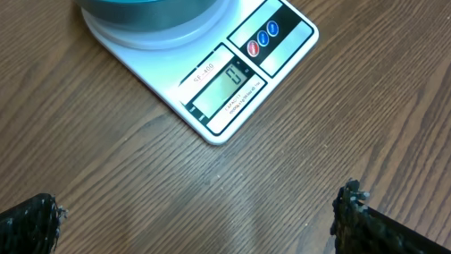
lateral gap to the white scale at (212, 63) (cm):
right 1.2
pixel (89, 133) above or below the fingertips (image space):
above
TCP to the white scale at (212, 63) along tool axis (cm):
17.8
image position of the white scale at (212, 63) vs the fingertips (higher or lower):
higher
